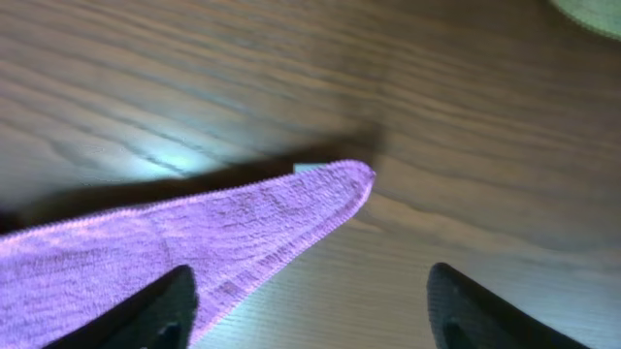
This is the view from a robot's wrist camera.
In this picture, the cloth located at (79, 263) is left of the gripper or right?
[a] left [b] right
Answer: [a]
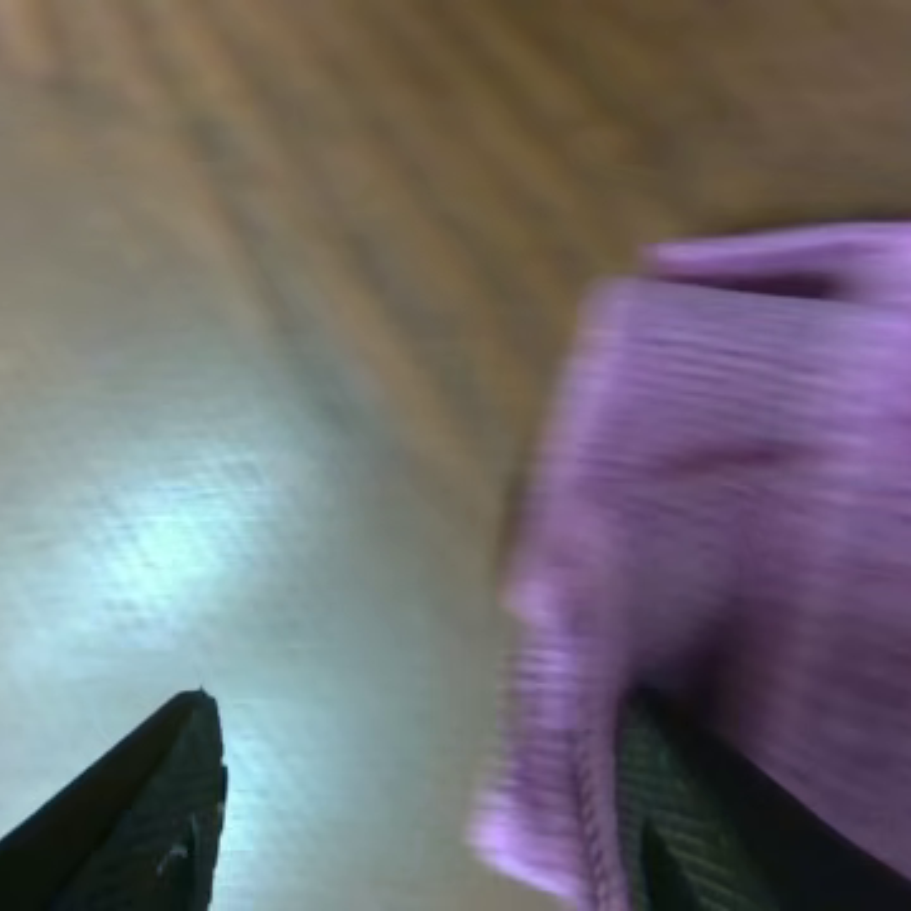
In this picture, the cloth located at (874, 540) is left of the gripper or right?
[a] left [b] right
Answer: [b]
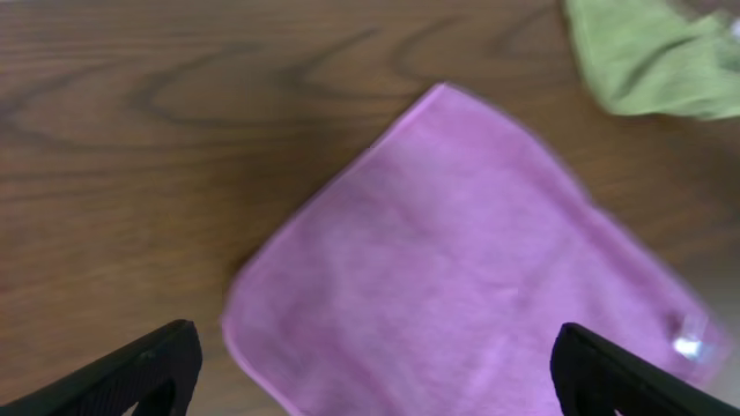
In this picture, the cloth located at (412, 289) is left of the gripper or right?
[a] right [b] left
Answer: [a]
